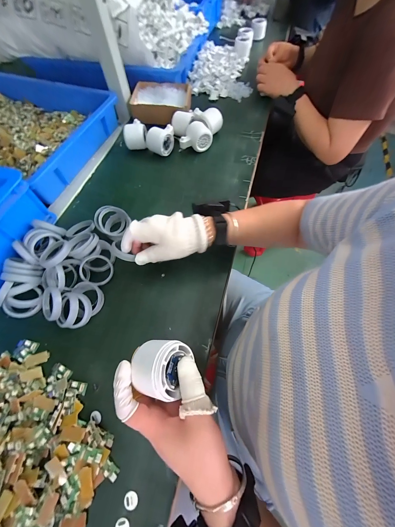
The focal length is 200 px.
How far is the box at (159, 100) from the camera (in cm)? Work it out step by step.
Edge pixels: (128, 103), (191, 103)
Actual span ≈ 19.2 cm
Span in pixels = 191 - 128 = 63 px
Distance from the camera = focal length * actual span / span in pixels = 200 * 19.2 / 63 = 61.0 cm
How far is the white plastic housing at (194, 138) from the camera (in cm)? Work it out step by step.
Edge pixels: (179, 140), (212, 140)
Actual span ≈ 9.0 cm
Span in pixels = 212 - 179 = 33 px
Distance from the camera = focal length * actual span / span in pixels = 200 * 9.0 / 33 = 54.5 cm
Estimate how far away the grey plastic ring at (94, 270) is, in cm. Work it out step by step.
Edge pixels: (78, 270), (114, 270)
Actual span ≈ 6.7 cm
Span in pixels = 114 - 78 = 36 px
Distance from the camera = focal length * actual span / span in pixels = 200 * 6.7 / 36 = 37.2 cm
